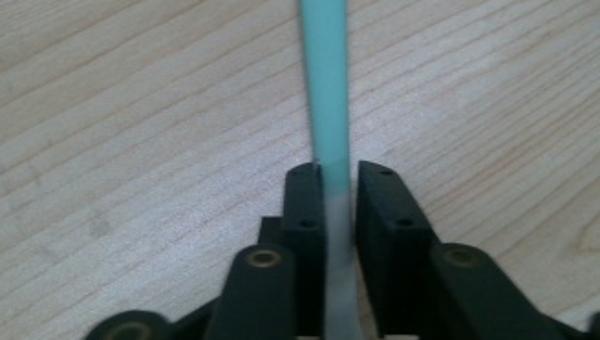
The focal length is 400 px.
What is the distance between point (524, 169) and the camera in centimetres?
11.4

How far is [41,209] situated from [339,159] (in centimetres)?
8.7

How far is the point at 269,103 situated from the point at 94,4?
6.6 cm

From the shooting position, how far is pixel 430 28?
0.122 m

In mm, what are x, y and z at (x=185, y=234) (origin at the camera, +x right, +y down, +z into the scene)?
(-32, 18, 111)

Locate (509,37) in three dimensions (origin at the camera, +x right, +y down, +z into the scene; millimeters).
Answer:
(64, -41, 122)

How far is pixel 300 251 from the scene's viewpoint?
0.242ft

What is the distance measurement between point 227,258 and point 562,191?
0.316 ft

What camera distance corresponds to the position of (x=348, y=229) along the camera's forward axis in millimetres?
95

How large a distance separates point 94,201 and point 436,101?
10.4 cm

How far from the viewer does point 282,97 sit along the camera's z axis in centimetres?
11.8

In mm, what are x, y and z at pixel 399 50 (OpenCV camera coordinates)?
(30, -36, 121)

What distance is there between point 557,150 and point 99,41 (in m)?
0.141

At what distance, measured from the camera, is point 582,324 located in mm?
105

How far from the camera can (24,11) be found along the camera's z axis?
125 millimetres

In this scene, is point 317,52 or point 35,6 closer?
point 317,52

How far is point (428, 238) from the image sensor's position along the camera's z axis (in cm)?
7.3

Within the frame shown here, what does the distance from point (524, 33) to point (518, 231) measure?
61mm

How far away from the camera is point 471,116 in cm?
11.7
